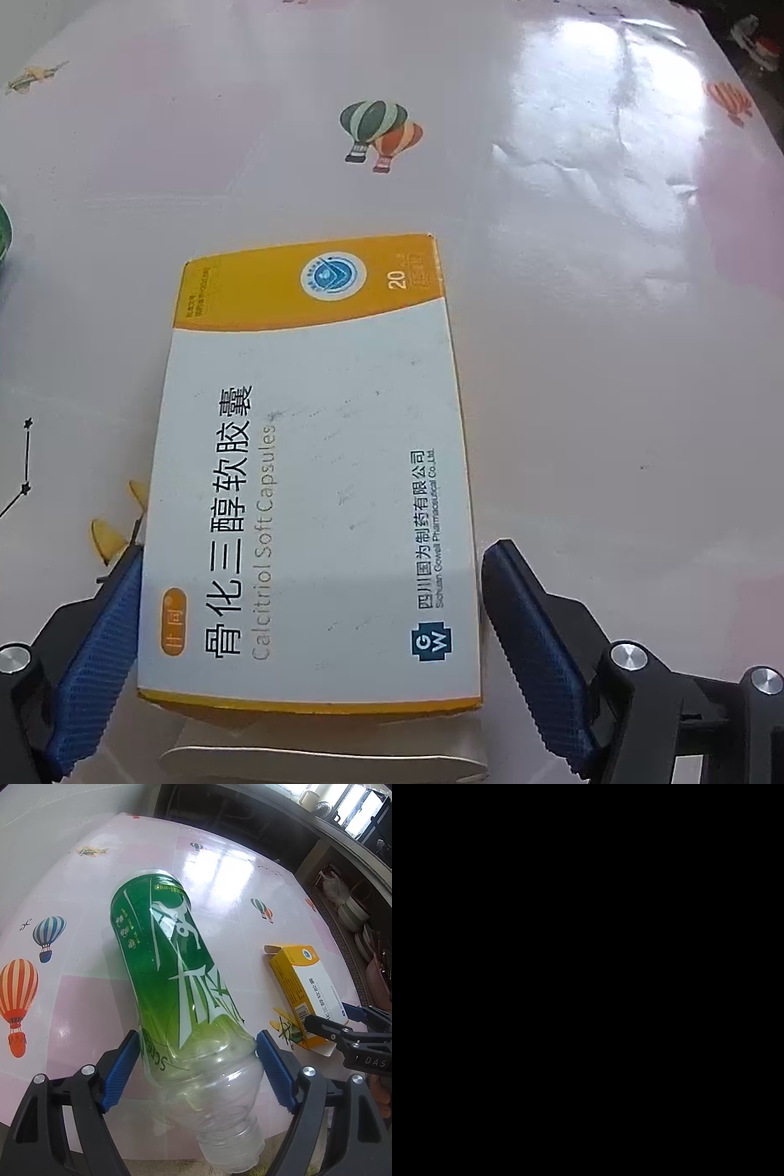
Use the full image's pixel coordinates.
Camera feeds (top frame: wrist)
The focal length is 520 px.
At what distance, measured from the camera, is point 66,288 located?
17.2 cm

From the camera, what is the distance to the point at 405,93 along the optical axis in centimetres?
21.4

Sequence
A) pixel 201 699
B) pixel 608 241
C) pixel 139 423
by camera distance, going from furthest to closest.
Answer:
pixel 608 241 → pixel 139 423 → pixel 201 699

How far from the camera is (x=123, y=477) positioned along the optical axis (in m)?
0.137

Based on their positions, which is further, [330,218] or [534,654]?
[330,218]

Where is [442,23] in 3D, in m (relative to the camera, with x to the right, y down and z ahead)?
(0.037, -0.217, 0.251)

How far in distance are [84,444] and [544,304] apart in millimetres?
151

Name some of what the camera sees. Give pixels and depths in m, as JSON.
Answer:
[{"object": "pink balloon-print table", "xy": [607, 305], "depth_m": 0.158}, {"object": "capsule box", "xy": [318, 467], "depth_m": 0.103}]

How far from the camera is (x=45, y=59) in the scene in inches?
11.30

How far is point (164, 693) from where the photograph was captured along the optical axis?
0.080m

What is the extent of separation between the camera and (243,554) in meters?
0.094

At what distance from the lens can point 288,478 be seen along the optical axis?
10.2cm

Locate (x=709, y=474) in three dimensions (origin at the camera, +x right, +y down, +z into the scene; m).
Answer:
(0.095, 0.022, 0.132)

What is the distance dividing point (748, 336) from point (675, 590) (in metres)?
0.093

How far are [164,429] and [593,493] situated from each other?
109 mm

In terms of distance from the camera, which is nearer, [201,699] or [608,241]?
[201,699]

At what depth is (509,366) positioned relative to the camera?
0.149 metres

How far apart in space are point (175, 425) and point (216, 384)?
1.3 cm
